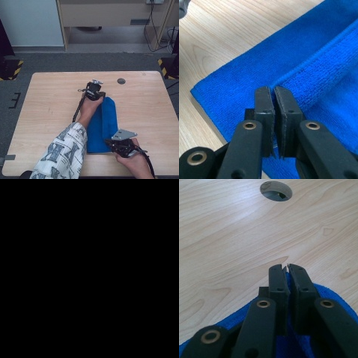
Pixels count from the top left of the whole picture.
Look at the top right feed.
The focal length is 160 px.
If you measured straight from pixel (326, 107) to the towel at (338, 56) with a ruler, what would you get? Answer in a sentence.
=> In the real scene, pixel (326, 107) and the towel at (338, 56) are separated by 5.0 centimeters, point to point.
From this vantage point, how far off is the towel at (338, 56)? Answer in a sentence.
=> The z-distance from the camera to the towel at (338, 56) is 15.8 centimeters.
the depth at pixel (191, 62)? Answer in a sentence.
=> From where the picture was taken, pixel (191, 62) is about 19.6 centimeters away.
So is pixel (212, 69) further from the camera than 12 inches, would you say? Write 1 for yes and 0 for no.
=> 0
